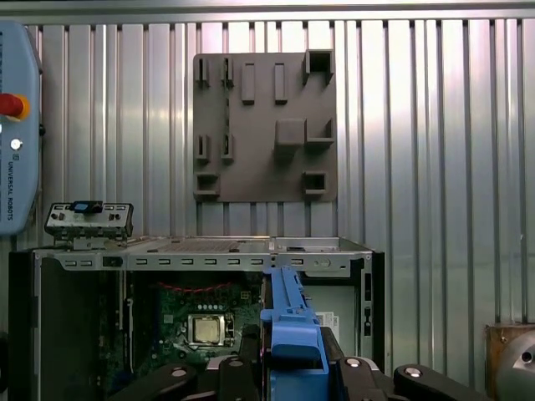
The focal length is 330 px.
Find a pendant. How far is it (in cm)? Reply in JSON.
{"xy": [17, 125], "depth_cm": 44.4}
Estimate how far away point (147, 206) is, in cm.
48.5
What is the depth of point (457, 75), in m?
0.488
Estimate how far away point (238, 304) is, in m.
0.464
